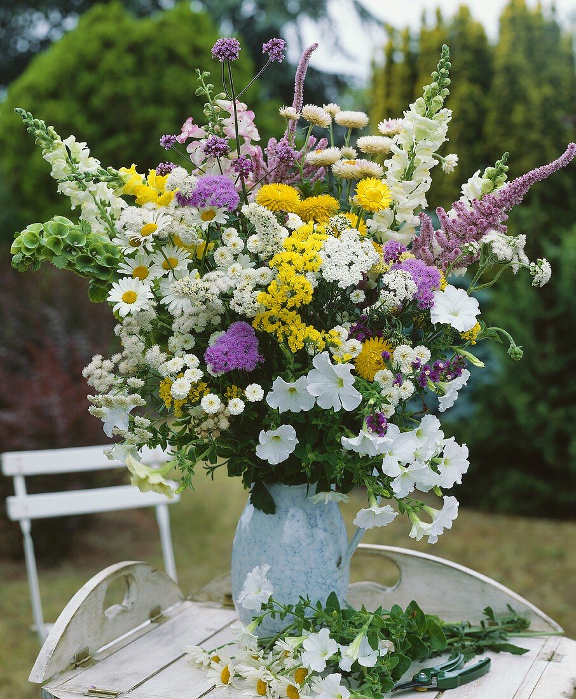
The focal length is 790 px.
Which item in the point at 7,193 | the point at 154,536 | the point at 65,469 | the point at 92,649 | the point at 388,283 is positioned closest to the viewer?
the point at 388,283

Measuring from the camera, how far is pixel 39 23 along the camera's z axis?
1128cm

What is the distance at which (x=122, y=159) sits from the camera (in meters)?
6.78

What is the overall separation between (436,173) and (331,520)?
443 cm

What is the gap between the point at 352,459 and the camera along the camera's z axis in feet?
4.42

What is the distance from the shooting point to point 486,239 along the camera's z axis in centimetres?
131

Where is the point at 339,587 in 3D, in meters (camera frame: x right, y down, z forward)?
(0.10, 0.45, 1.50)

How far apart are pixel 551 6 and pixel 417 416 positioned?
177 inches

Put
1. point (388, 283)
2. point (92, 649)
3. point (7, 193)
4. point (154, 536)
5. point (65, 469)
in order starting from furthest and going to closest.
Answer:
point (7, 193) → point (154, 536) → point (65, 469) → point (92, 649) → point (388, 283)

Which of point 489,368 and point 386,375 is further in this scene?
point 489,368

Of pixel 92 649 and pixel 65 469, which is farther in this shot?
pixel 65 469

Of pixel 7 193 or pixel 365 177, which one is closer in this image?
pixel 365 177

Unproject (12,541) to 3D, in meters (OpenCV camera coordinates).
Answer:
(-1.54, 1.07, 4.39)

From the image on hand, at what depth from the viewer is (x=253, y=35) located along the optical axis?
9844mm

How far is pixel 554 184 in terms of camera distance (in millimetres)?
5023

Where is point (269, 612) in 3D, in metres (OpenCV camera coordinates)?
(-0.03, 0.47, 1.40)

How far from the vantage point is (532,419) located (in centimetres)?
471

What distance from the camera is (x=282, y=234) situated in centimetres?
129

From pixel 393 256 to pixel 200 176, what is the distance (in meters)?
0.37

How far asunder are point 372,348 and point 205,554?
11.2 feet

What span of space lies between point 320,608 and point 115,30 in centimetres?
644

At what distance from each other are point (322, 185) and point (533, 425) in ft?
11.9

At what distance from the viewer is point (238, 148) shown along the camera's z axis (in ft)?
4.42
